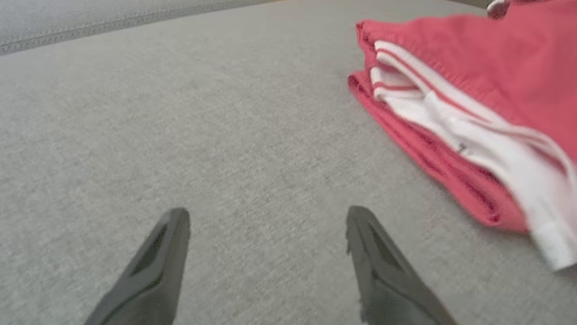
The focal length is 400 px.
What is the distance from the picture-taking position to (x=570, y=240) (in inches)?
6.09

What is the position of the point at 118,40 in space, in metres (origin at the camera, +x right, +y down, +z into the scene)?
(-0.131, -0.094, 0.305)

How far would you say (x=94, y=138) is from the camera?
0.183 metres

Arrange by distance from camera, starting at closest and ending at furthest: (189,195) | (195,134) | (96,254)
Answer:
(96,254)
(189,195)
(195,134)

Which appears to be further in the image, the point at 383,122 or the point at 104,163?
the point at 383,122

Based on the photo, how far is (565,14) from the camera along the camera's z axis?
0.766ft

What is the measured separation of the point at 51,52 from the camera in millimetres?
277

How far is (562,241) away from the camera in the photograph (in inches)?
6.13

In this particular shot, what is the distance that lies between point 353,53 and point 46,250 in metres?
0.245

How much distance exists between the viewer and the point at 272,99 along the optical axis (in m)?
0.228

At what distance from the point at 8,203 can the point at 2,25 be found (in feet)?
1.332

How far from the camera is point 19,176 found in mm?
158

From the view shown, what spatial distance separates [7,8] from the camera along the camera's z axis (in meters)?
0.462

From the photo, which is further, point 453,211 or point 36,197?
point 453,211

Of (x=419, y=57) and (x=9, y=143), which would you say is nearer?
(x=9, y=143)

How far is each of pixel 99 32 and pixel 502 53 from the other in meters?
0.457

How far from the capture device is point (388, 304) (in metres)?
0.082

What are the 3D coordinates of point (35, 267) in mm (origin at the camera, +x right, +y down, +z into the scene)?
(-83, 35, 123)

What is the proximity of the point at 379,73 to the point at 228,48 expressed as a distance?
0.124m

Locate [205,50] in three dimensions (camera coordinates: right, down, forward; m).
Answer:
(-0.059, -0.079, 0.286)

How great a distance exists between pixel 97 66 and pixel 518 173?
245 millimetres

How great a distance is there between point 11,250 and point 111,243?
3.3cm

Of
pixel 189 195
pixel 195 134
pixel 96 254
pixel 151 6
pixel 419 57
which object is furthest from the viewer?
pixel 151 6
